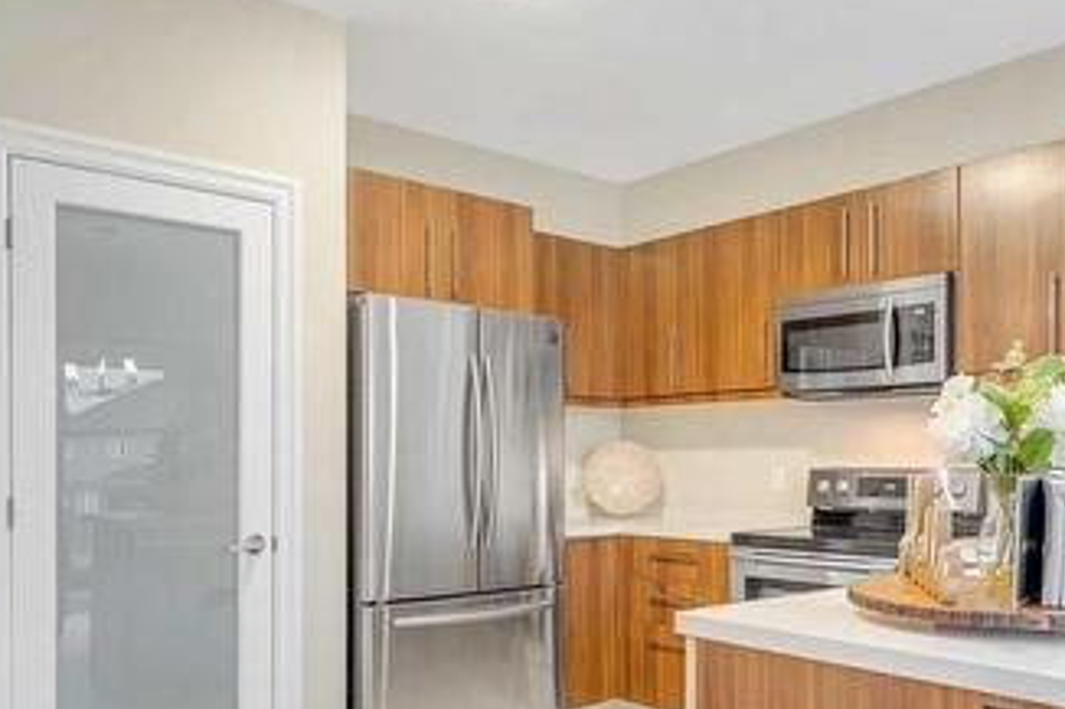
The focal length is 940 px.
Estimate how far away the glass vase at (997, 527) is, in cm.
158.8
